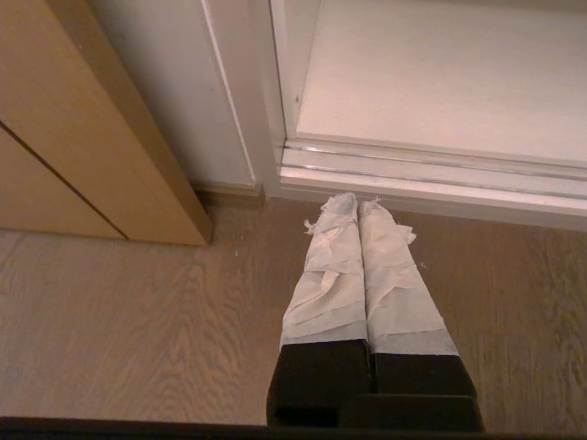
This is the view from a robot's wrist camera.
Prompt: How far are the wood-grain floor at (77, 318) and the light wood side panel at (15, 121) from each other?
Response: ~39.6 centimetres

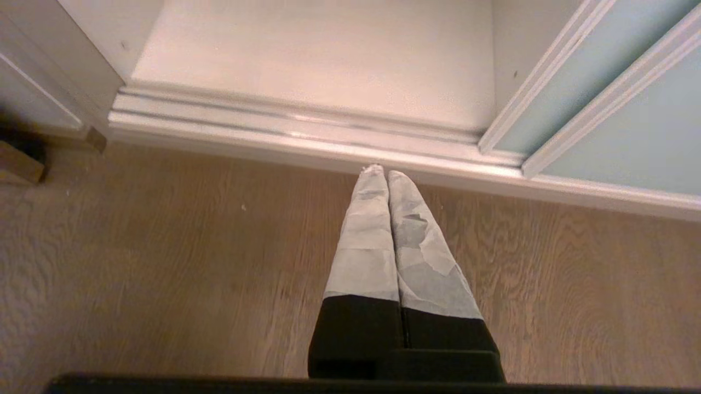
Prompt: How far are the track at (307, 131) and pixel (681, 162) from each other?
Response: ~65.5 centimetres

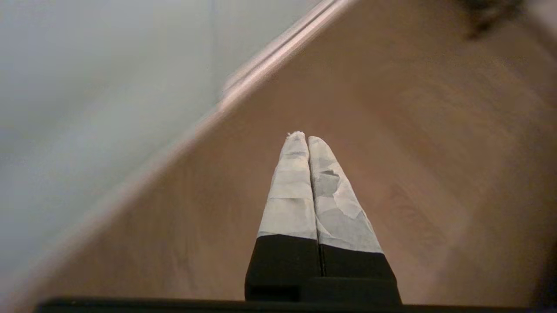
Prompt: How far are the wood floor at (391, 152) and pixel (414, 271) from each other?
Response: ~40.7 centimetres

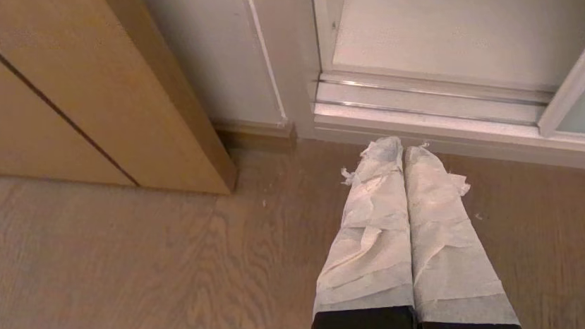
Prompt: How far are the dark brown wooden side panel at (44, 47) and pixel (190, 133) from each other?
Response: ~17.7 centimetres

